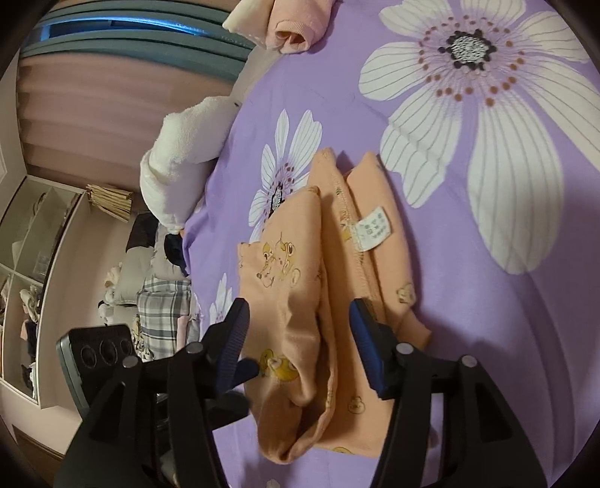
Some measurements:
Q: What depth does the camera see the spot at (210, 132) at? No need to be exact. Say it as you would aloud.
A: Four hundred five millimetres
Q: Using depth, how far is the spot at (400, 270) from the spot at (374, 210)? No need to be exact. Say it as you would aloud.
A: Forty millimetres
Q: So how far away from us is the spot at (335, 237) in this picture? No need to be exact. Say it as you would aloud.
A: One hundred fifty-four millimetres
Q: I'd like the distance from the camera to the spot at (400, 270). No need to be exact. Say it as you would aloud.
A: One hundred ten millimetres
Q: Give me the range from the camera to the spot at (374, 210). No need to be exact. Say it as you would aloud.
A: One hundred thirty-two millimetres
